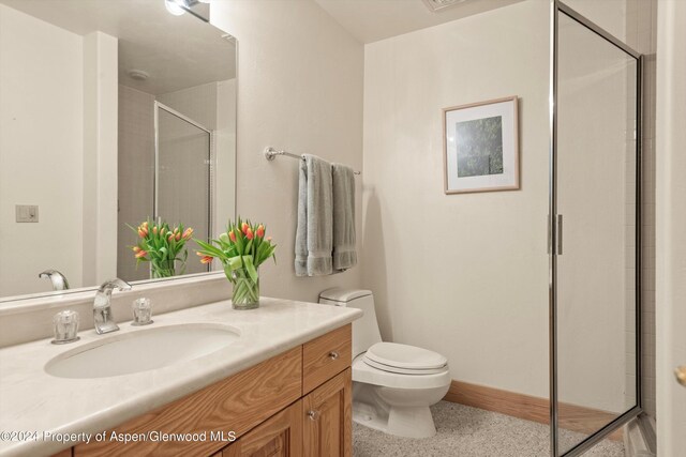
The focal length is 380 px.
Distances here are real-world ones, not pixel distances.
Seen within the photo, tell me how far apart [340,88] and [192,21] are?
1112 millimetres

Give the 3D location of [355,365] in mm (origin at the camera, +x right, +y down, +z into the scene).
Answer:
(65, 721, 1984)

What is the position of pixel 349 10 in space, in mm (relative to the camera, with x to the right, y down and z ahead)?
(42, -1312, 2266)

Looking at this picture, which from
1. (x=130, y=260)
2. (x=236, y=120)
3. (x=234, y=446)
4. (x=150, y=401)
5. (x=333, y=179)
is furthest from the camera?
(x=333, y=179)

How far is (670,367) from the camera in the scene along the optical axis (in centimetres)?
68

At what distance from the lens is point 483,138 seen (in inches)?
88.8

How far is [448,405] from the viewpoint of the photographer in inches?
90.7

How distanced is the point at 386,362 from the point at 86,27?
69.6 inches

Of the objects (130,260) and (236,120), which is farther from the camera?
(236,120)

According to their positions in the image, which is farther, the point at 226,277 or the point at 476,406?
the point at 476,406

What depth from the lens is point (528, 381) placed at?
2133 millimetres

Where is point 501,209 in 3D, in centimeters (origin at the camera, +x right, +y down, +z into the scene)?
(93, -11, 221)

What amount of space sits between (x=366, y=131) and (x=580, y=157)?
139 centimetres

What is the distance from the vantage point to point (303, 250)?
6.51 feet

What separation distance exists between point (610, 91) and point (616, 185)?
17.7 inches

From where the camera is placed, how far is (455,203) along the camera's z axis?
235 cm

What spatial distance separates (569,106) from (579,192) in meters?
0.39

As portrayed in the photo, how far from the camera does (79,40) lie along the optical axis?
1.12 metres

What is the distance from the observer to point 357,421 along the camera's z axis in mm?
2072

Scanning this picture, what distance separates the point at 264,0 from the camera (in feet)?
5.97

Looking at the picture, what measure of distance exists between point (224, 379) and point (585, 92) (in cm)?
191

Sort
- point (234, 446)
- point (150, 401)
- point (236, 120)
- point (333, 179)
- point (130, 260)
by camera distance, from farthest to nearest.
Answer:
point (333, 179) → point (236, 120) → point (130, 260) → point (234, 446) → point (150, 401)

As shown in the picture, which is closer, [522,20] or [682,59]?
[682,59]
